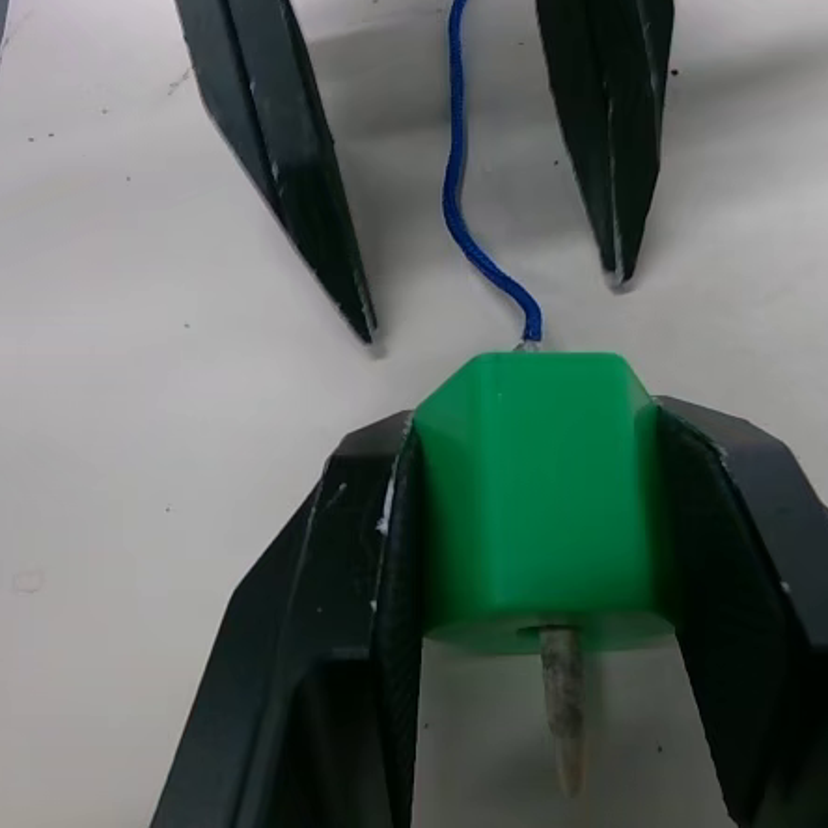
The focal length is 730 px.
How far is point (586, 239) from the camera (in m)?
0.12
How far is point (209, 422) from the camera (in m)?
0.12
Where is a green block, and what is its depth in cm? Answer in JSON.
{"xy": [538, 441], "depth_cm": 7.7}
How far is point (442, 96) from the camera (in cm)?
14.5
